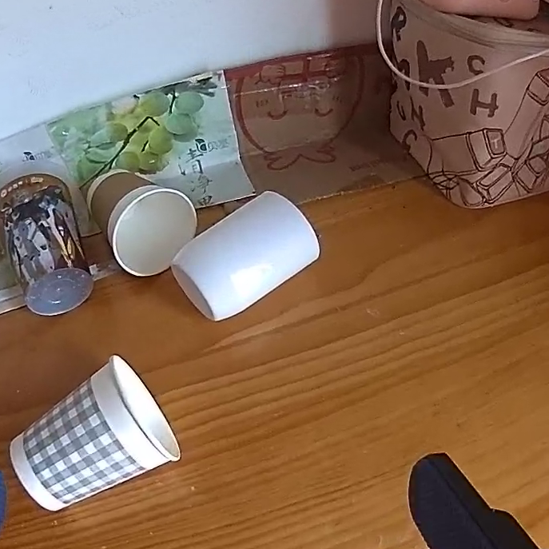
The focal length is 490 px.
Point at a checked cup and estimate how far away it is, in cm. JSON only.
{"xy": [90, 448], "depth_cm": 25.0}
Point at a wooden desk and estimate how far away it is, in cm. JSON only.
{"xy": [362, 393], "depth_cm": 30.0}
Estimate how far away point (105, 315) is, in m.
0.375
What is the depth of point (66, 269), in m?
0.345
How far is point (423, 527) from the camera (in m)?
0.097
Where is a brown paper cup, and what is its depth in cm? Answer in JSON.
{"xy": [140, 225], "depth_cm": 35.6}
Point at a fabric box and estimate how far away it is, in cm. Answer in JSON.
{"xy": [506, 113], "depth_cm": 29.2}
